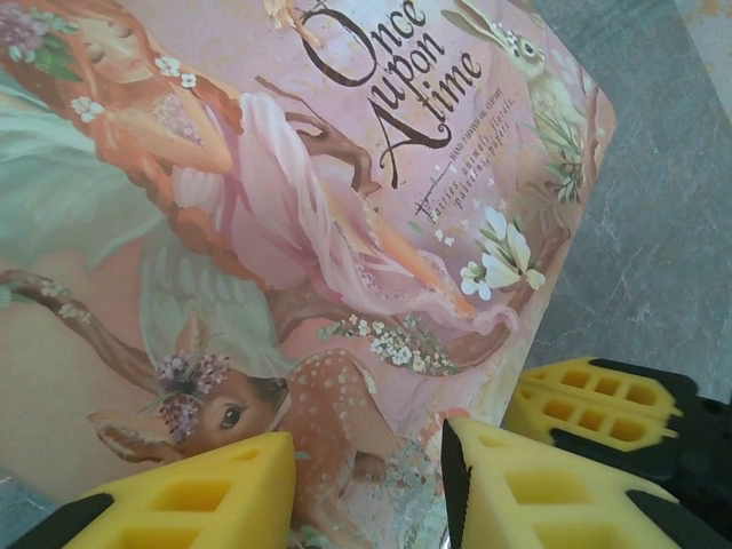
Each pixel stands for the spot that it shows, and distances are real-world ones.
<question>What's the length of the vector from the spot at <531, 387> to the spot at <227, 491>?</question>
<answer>Looks like 15.4 cm.</answer>
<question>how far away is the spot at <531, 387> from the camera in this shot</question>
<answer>The spot at <531, 387> sits about 19.1 cm away.</answer>
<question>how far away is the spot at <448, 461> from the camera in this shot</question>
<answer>Maybe 8.5 cm.</answer>
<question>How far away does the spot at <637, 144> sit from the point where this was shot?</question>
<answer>Maybe 40.7 cm.</answer>
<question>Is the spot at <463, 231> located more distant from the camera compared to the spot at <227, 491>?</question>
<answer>Yes.</answer>
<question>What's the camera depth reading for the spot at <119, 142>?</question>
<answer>Roughly 9.1 cm from the viewpoint.</answer>
